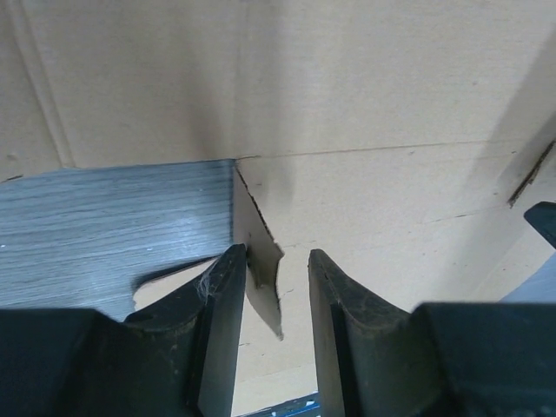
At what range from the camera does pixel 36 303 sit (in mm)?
167

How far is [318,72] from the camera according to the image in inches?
5.14

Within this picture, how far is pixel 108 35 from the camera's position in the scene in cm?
10.1

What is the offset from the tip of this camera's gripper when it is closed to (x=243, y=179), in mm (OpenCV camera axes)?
(-13, -31, 4)

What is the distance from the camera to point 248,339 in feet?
0.848

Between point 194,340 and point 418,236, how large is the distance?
0.201 meters

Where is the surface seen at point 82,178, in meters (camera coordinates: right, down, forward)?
(-0.076, -0.012, 0.131)

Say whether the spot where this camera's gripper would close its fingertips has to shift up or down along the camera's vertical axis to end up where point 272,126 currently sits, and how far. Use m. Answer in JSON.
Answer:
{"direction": "up", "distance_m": 0.051}

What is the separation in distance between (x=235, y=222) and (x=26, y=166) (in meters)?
0.087

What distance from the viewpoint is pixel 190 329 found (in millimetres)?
66

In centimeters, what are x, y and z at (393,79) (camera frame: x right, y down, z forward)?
(4.9, -5.5, 14.3)

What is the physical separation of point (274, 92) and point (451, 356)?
0.378ft

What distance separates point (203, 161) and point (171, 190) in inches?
0.78

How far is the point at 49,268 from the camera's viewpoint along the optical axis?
0.510ft

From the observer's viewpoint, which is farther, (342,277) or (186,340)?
(342,277)

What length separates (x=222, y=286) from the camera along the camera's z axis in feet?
0.324

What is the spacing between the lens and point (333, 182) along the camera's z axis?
0.569ft

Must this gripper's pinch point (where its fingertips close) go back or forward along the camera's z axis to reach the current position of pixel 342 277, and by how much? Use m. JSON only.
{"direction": "back", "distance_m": 0.046}

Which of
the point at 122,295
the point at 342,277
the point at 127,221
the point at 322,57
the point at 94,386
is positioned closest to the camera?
the point at 94,386

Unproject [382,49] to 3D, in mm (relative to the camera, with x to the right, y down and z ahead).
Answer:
(41, -63, 132)

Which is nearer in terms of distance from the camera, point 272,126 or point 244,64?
point 244,64

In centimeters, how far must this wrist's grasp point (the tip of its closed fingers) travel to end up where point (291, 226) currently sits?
3.9

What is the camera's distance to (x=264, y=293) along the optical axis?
157mm

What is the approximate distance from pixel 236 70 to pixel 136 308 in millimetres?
145

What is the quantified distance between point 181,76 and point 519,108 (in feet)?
0.570

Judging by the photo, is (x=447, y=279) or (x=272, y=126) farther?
(x=447, y=279)

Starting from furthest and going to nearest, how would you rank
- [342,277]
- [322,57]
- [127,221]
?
[127,221], [322,57], [342,277]
